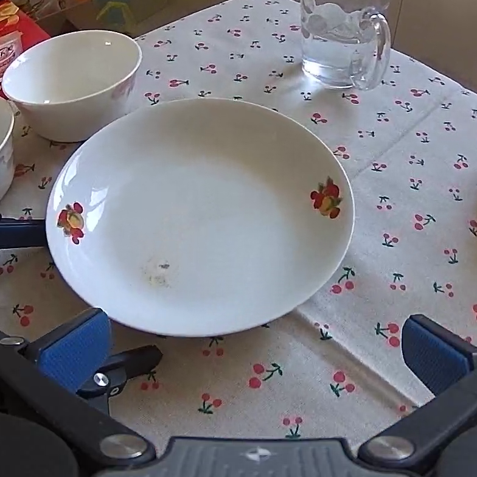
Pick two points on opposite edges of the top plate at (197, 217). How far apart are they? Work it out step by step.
Actual span ≈ 17.6 cm
Edge pixels: (47, 217), (353, 217)
Span in the image = 353 - 47 = 306 px
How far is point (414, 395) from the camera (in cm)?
21.7
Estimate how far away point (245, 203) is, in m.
0.298
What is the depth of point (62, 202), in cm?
25.4
